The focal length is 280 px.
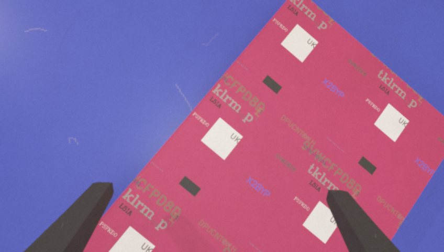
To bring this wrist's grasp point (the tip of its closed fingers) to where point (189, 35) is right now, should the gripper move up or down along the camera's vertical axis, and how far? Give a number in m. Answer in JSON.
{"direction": "up", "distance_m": 0.078}

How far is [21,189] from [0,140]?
0.027 metres

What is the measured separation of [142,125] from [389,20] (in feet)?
0.543

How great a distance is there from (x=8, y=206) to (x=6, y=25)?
9.3 cm

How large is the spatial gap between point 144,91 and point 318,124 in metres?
0.095

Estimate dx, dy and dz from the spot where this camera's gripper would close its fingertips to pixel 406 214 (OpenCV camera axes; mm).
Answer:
(100, 21, 37)

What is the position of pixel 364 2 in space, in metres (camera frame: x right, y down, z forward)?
(0.090, -0.077, 0.175)

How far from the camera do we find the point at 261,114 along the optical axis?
14.4 cm

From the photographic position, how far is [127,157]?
0.148 meters

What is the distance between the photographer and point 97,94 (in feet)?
0.488

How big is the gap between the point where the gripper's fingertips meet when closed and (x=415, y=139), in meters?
0.117

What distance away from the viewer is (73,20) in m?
0.151

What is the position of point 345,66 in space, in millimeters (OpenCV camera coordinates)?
(68, -33, 153)

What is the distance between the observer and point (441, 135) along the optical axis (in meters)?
0.156

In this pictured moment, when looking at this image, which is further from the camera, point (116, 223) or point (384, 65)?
point (384, 65)

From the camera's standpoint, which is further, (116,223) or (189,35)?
(189,35)

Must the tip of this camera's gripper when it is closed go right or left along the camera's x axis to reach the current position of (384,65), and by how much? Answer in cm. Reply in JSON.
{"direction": "right", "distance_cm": 9.2}

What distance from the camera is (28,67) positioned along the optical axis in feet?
0.477

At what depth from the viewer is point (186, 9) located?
16.0 cm

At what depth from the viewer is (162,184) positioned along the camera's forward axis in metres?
0.134

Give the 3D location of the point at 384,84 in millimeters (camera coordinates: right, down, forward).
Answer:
(91, -23, 155)

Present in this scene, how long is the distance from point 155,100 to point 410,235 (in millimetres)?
167

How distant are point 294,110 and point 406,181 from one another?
2.85 inches

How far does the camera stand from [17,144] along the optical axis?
141 mm
